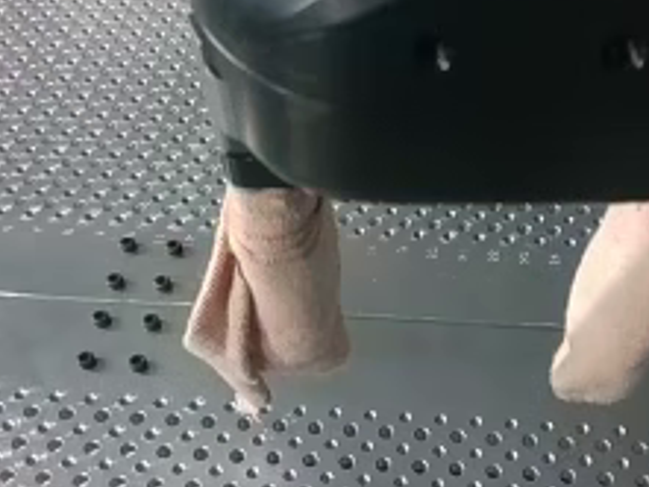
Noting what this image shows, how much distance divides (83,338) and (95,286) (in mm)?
41

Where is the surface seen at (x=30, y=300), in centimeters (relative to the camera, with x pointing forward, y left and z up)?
(58.5, 18.5, -3.7)

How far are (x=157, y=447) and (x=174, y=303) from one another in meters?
0.10

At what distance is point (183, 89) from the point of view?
72.0cm

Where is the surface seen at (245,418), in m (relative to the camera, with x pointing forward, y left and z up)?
(0.515, 0.045, -0.101)

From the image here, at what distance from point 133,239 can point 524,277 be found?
10.29 inches

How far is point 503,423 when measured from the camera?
502mm

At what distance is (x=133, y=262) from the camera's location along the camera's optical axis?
60.1 cm

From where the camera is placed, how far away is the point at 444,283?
0.57 meters

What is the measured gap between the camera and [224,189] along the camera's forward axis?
64.3 cm

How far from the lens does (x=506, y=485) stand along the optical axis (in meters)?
0.48

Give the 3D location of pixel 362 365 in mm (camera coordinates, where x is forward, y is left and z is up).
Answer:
(535, -23, -74)

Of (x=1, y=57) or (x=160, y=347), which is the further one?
(x=1, y=57)

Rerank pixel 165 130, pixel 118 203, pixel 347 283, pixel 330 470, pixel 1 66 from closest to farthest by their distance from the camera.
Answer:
pixel 330 470
pixel 347 283
pixel 118 203
pixel 165 130
pixel 1 66

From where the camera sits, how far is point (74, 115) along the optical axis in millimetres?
704

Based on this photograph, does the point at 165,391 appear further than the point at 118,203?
No

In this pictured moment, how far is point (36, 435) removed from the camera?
51.8 cm

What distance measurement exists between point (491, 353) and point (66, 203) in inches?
12.35

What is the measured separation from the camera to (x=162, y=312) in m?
0.57

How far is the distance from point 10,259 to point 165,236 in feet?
0.33

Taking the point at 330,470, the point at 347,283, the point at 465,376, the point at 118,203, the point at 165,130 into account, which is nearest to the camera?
the point at 330,470

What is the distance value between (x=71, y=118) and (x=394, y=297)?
29.9cm

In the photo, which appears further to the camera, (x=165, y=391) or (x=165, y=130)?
(x=165, y=130)
